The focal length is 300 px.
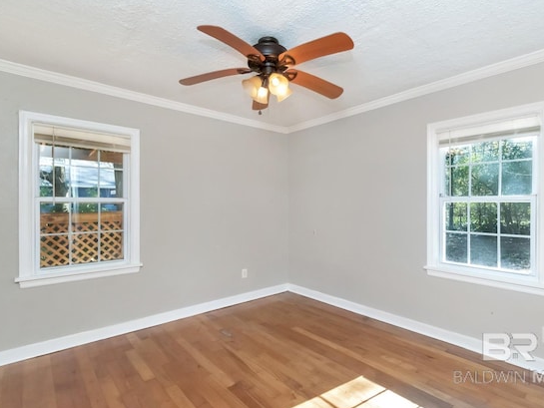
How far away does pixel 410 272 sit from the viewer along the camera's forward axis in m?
3.07

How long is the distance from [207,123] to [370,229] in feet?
7.94

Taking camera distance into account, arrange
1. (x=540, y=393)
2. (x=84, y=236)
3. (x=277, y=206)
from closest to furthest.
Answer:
1. (x=540, y=393)
2. (x=84, y=236)
3. (x=277, y=206)

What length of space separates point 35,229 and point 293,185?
3.05 meters

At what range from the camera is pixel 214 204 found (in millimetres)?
3857

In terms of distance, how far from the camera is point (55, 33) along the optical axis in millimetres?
2157

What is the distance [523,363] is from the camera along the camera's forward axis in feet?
7.52

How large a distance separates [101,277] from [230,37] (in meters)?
2.67

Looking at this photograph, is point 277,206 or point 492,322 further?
point 277,206

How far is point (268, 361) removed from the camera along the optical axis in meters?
2.55

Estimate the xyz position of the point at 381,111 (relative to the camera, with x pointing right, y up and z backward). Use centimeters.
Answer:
(127, 107, -333)

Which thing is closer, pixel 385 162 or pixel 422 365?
pixel 422 365

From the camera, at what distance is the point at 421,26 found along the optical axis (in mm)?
1922

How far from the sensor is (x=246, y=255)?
4149 mm

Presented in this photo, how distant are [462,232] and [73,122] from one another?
391 cm

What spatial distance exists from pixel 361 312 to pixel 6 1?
13.2 feet

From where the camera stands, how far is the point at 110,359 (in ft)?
8.77

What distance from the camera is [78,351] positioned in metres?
2.84

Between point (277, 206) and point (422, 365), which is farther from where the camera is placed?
point (277, 206)

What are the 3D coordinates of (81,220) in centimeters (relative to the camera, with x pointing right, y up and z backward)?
(-189, -17, -307)

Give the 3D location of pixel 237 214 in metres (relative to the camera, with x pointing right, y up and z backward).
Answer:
(-0.47, -0.15, -4.07)

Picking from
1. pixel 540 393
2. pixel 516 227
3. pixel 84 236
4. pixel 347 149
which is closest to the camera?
pixel 540 393

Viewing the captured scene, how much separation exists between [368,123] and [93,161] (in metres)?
3.03
